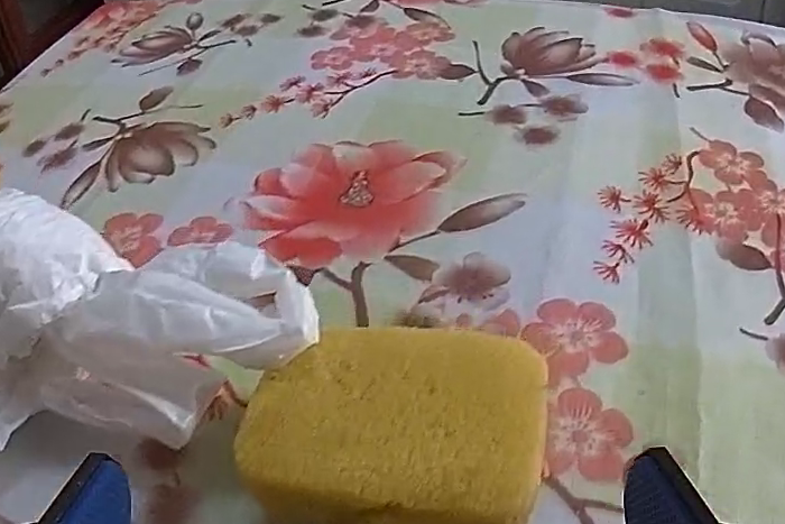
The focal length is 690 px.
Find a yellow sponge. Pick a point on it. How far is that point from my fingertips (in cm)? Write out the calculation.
Where the fingertips would meet: at (383, 471), depth ≈ 12.9 cm
Yellow sponge: at (391, 438), depth ≈ 14.5 cm
Ahead = object depth - fingertip depth = 14.5 - 12.9 = 1.6 cm
Right of the fingertips ≈ 0.2 cm
Down from the fingertips ≈ -0.3 cm
Distance = √(ahead² + right² + down²) = √(1.6² + 0.2² + (-0.3)²) = 1.6 cm
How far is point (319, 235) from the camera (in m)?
0.240
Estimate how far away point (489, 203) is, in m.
0.242
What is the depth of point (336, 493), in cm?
13.9
